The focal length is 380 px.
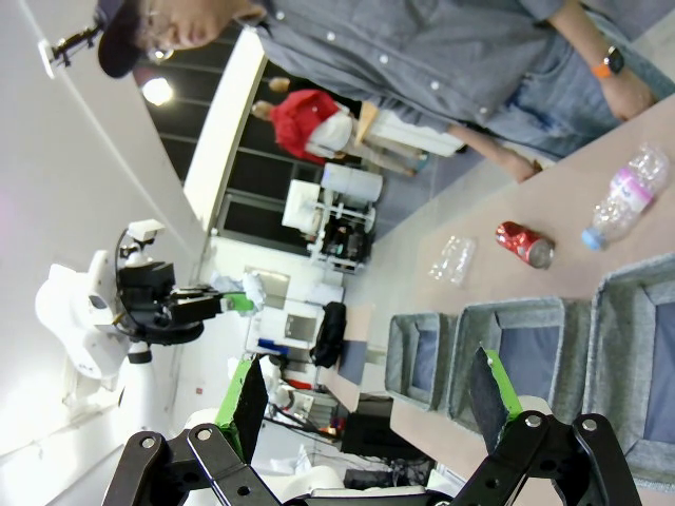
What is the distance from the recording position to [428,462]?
2432 mm

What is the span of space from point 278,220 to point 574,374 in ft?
19.203

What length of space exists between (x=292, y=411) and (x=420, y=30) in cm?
210.6

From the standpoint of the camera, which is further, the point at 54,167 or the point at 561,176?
the point at 54,167

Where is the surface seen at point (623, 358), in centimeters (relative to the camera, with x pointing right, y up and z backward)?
(33.5, -11.4, -35.1)

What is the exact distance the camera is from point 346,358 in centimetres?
219.3

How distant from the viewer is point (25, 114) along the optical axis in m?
1.311

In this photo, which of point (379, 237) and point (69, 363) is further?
point (379, 237)

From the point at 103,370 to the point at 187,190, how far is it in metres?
5.812

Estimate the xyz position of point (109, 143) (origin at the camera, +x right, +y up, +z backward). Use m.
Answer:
(-1.539, 0.798, -2.247)

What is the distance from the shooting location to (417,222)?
3.557m

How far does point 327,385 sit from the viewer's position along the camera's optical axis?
92.70 inches

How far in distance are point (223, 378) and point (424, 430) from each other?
5.007 meters

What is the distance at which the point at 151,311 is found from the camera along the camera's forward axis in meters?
0.450

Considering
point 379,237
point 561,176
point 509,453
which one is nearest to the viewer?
point 509,453

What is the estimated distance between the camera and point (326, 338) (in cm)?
229.9

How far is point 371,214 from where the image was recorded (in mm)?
4906

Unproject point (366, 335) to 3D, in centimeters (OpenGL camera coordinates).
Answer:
(16.5, -39.4, -201.5)

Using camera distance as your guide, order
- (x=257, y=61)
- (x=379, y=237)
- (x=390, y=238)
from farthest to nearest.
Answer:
(x=257, y=61), (x=379, y=237), (x=390, y=238)

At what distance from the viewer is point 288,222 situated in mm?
4568

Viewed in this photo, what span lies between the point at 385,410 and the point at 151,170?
2.735 meters

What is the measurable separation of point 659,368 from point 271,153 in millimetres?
6490

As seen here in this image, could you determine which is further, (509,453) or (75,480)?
(75,480)
